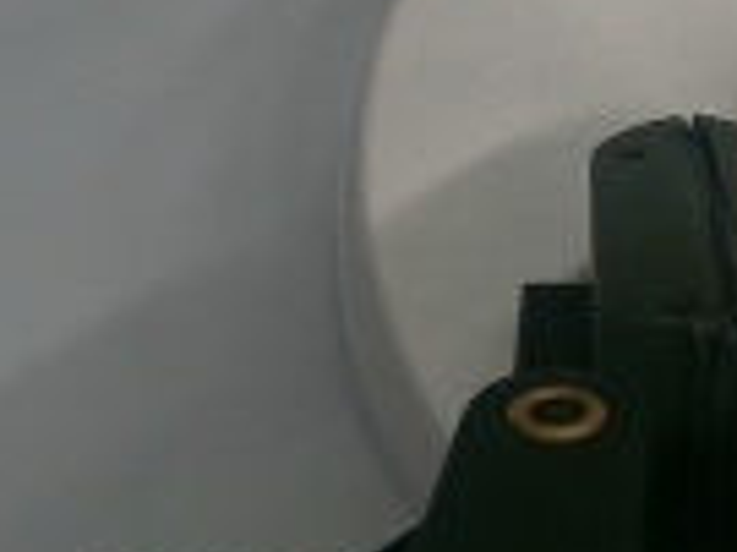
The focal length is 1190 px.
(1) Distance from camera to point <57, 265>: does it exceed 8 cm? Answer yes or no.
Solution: yes
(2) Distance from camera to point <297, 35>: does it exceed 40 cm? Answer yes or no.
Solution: no
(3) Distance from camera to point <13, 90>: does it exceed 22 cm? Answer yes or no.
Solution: no
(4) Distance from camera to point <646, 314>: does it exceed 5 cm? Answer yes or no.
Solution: yes
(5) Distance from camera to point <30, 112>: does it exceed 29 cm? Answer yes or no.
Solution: no
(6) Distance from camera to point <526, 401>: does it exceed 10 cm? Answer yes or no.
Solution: no
